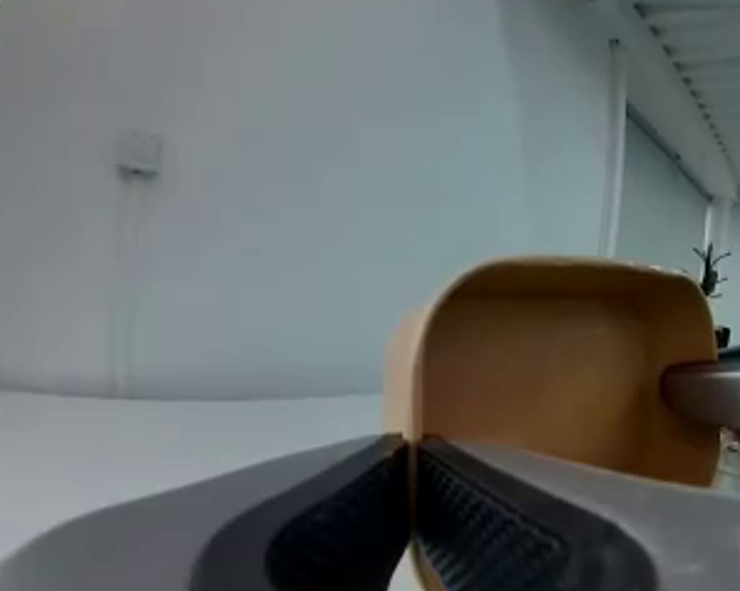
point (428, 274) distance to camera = 1.09 m
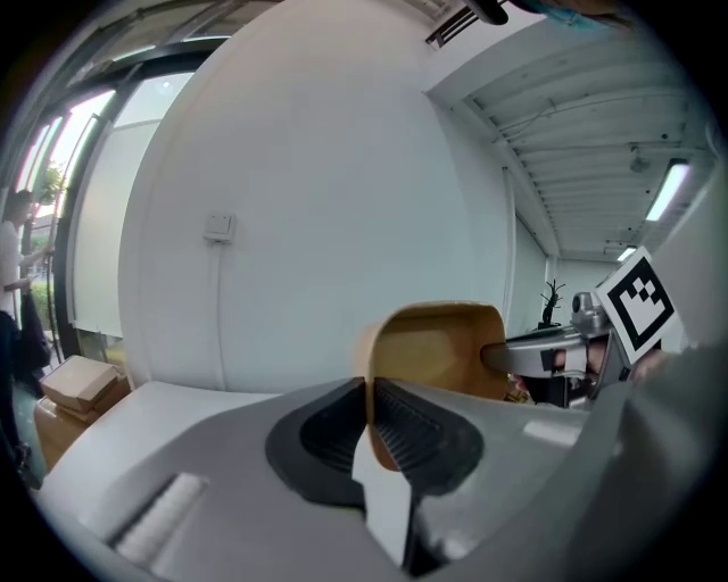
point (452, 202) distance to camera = 0.81 m
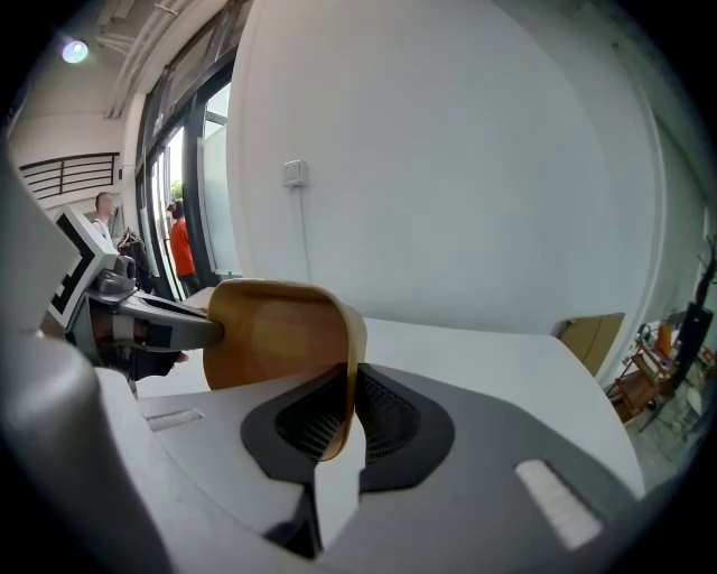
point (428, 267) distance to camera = 0.51 m
